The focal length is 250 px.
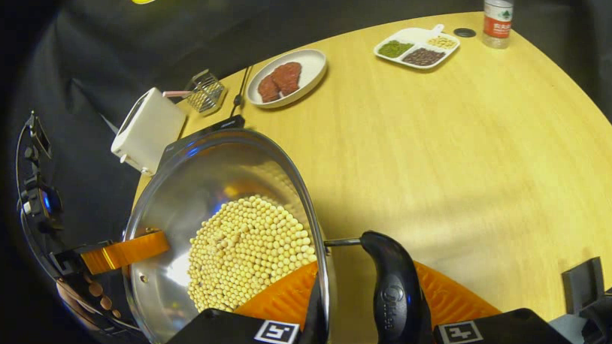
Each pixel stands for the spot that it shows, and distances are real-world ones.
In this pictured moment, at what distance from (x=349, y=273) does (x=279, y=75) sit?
0.477 m

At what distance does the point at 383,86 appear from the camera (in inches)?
15.59

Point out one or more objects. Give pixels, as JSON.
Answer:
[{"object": "water bottle", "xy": [498, 9]}]

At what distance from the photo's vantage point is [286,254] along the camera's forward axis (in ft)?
0.631

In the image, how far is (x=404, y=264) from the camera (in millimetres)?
90

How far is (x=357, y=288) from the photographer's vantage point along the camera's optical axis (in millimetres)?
245

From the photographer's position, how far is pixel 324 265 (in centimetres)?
10.5

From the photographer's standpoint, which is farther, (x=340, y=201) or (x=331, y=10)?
(x=331, y=10)

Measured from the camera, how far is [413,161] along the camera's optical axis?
29.5cm

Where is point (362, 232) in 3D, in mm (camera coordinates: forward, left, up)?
(280, -65, -84)

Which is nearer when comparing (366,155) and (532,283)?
(532,283)

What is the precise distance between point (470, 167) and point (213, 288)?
0.338 meters

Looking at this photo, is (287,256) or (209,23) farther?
(209,23)

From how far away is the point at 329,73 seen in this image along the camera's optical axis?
0.487 meters

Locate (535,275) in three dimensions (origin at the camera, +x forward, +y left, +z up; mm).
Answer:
(148, -234, -138)

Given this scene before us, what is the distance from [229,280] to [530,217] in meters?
0.334

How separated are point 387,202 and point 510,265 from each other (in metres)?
0.176

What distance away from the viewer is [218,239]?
0.238 m
